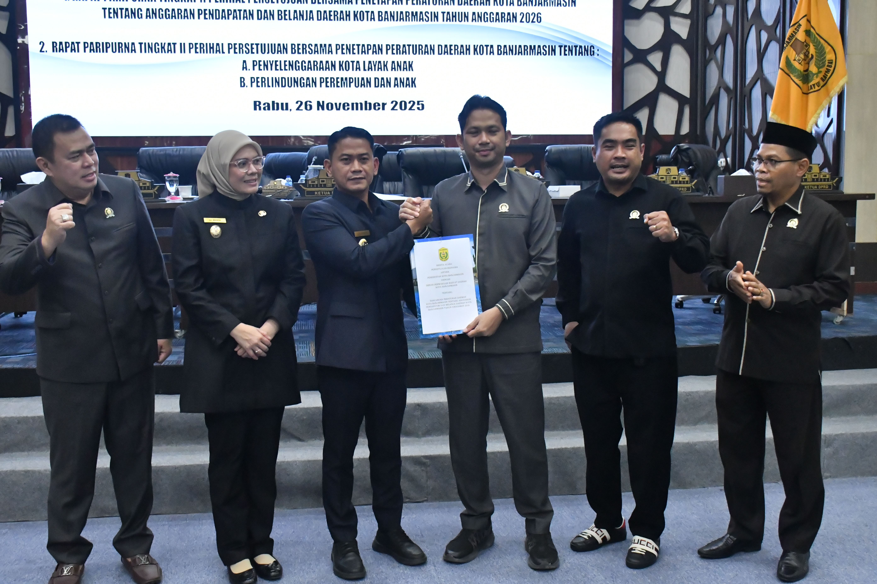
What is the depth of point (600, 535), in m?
3.789
